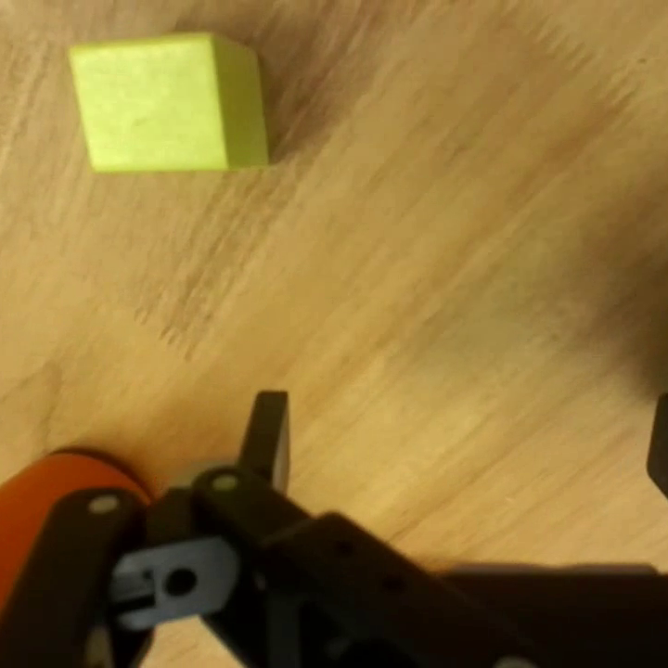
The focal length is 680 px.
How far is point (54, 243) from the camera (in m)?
0.204
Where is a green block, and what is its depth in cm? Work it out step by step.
Position in the image: (168, 89)
Opposite edges: (81, 114), (261, 95)
Span in the image = √((261 - 81)² + (114 - 95)²) = 181 px
True span ≈ 4.2 cm
Depth = focal length · true span / span in the image = 680 · 4.2 / 181 = 15.8 cm
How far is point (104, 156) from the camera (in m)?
0.156
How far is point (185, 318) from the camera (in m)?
0.205
